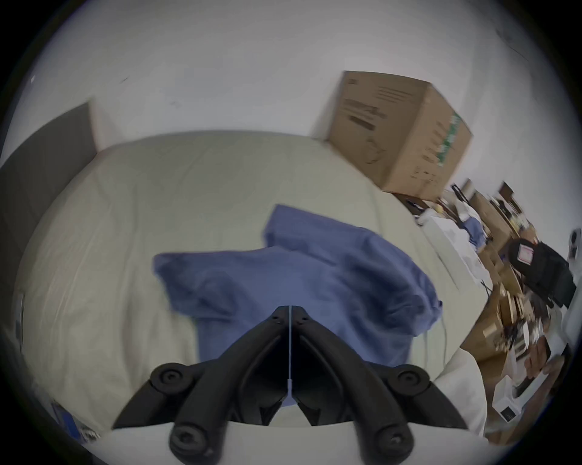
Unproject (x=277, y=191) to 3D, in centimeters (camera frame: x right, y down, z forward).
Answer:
(-3.8, -11.0, 44.9)

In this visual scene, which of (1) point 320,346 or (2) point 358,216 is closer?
(1) point 320,346

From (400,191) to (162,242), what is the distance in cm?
86.7

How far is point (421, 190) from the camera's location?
69.9 centimetres

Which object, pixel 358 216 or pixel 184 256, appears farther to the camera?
pixel 358 216

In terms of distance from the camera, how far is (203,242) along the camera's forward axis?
11.43 inches

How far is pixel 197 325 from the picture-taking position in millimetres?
192

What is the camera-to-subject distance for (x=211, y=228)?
0.317m

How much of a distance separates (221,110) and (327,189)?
29.95 inches

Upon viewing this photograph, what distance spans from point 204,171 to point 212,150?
0.595ft

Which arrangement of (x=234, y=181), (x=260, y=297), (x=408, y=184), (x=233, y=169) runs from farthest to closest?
(x=408, y=184)
(x=233, y=169)
(x=234, y=181)
(x=260, y=297)

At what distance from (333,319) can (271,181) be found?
39.3cm

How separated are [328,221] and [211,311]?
309 mm

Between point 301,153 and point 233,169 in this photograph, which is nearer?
point 233,169

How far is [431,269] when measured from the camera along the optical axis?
0.374m

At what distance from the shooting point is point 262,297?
0.247 m

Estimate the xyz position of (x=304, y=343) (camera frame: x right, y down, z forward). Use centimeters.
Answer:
(0.7, 5.5, 7.4)

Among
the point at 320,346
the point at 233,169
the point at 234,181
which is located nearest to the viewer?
the point at 320,346

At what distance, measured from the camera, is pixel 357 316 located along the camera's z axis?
0.242 meters

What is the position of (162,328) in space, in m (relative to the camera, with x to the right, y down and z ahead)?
(-0.180, 0.134, 0.172)

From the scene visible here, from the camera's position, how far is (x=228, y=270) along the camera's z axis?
262mm

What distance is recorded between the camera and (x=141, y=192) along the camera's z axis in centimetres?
34.0

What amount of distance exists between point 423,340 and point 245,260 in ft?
1.243
